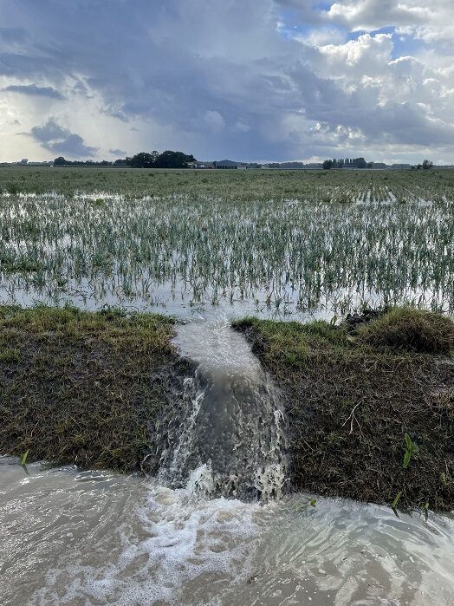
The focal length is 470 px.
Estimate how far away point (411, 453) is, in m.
4.434
